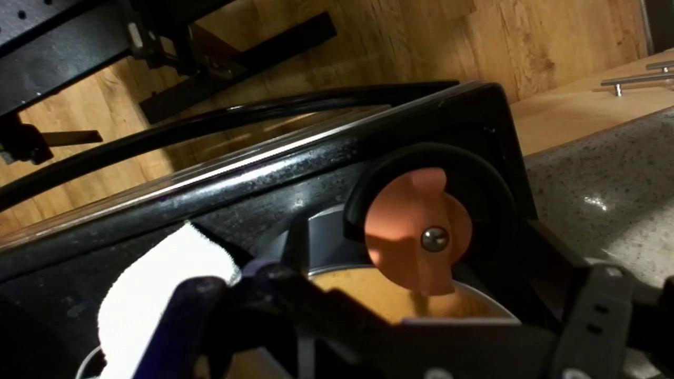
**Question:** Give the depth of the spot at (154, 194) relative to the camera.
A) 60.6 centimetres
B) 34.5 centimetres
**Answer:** B)

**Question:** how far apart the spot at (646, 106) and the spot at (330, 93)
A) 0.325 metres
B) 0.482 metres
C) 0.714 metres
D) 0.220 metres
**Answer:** B)

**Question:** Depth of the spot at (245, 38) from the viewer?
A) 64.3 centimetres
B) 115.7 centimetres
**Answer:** B)

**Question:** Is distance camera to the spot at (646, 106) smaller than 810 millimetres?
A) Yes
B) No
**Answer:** A)

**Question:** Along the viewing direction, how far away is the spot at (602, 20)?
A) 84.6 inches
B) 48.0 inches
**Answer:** B)

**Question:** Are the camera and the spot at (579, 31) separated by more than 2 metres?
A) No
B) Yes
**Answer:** A)

